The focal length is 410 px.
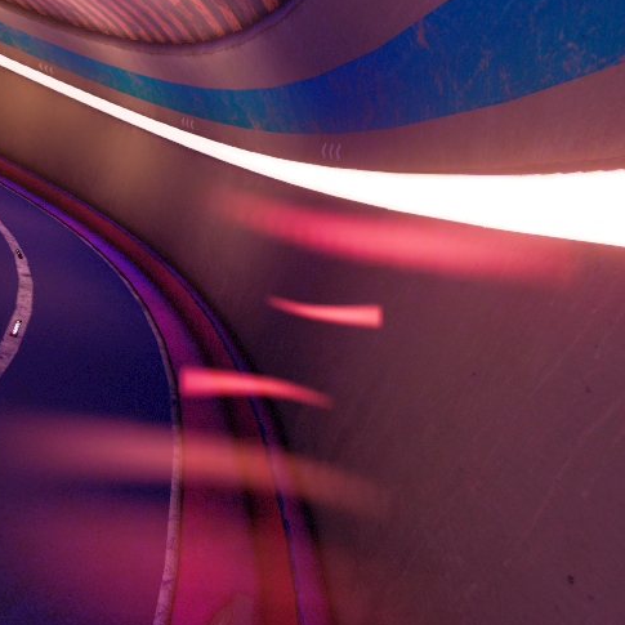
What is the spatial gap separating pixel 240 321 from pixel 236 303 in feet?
3.81

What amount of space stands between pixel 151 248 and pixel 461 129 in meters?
22.3

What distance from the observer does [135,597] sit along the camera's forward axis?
6456 mm

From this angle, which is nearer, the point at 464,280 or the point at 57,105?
the point at 464,280

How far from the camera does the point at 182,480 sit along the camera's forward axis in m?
9.52

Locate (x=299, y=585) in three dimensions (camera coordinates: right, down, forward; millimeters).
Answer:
(-212, 4509, 6446)

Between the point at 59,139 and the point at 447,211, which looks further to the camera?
the point at 59,139

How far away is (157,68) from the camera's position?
22799 millimetres

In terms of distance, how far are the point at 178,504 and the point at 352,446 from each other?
4302 mm

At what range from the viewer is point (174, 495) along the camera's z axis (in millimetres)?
9009

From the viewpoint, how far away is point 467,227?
6907 millimetres

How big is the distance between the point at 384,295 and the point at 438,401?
10.4 feet

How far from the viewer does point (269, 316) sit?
47.2ft

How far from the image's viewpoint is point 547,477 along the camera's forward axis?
156 inches

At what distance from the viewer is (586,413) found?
3882 mm

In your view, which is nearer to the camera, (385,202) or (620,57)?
(620,57)

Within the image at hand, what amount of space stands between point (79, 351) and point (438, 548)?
12.5 meters

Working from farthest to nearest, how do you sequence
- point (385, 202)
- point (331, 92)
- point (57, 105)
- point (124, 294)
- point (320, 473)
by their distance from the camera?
point (57, 105) > point (124, 294) > point (331, 92) > point (385, 202) > point (320, 473)

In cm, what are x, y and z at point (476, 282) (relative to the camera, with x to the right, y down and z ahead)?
(241, -41, 626)

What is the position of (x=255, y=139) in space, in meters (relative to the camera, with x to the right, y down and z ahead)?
(-2.47, -7.35, 18.31)

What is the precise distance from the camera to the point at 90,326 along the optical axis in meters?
15.2

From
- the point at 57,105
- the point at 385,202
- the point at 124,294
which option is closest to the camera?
the point at 385,202

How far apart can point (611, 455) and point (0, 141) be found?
43395mm
